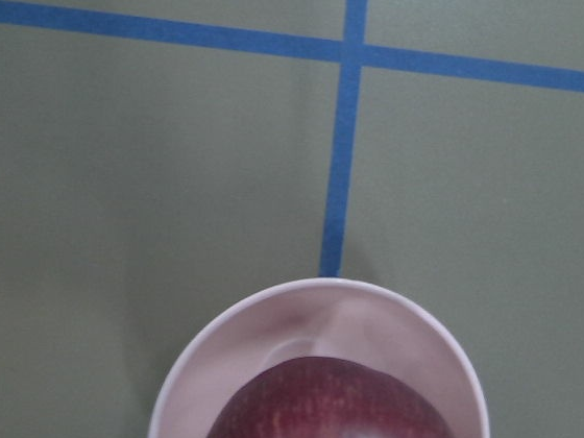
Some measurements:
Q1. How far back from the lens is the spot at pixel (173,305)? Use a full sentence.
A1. From the lens, the spot at pixel (173,305) is about 21.8 cm away.

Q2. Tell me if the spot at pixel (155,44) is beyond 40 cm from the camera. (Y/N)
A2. N

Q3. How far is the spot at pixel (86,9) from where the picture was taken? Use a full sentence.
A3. Looking through the camera, the spot at pixel (86,9) is about 21.5 cm away.

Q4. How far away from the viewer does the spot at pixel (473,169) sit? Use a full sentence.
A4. Relative to the camera, the spot at pixel (473,169) sits at a depth of 23.2 cm.

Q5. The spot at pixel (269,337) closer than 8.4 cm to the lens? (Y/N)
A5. N

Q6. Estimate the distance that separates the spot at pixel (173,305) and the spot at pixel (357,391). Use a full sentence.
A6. The vector from the spot at pixel (173,305) to the spot at pixel (357,391) has a length of 10.0 cm.

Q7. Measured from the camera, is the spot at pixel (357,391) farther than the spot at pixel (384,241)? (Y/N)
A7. N

